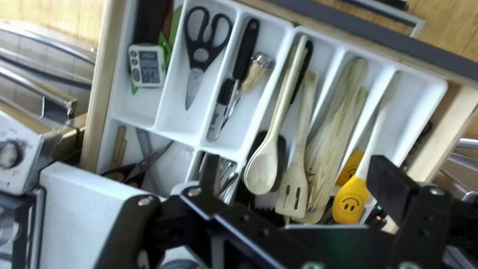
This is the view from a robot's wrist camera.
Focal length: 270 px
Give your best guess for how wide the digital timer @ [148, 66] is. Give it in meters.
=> about 0.064 m
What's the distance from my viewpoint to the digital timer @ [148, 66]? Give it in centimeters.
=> about 51.7 cm
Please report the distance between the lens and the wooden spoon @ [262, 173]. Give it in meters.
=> about 0.516 m
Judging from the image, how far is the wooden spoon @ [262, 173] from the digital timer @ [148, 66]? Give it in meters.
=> about 0.295 m
